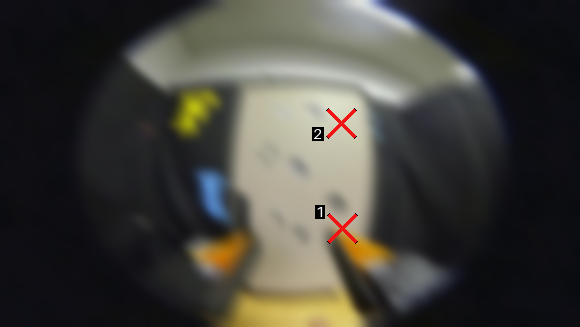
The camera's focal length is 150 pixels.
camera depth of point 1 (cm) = 29.1
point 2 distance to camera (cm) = 30.3
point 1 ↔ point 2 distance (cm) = 26.3
